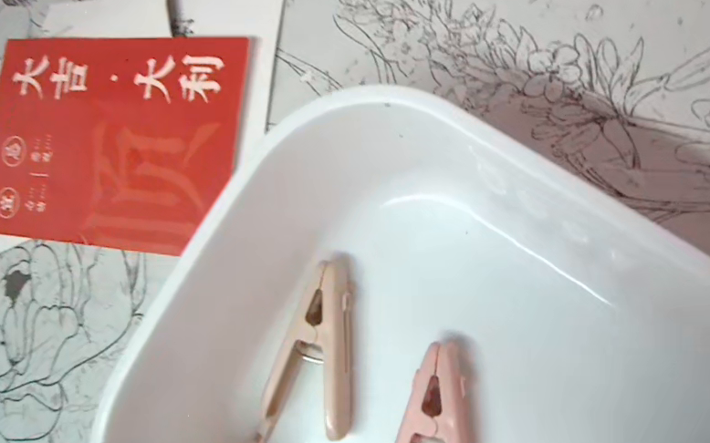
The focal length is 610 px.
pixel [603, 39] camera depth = 223 mm
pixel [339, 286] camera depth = 237 mm
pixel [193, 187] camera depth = 279 mm
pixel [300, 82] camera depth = 272 mm
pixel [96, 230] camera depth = 297 mm
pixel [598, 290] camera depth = 203 mm
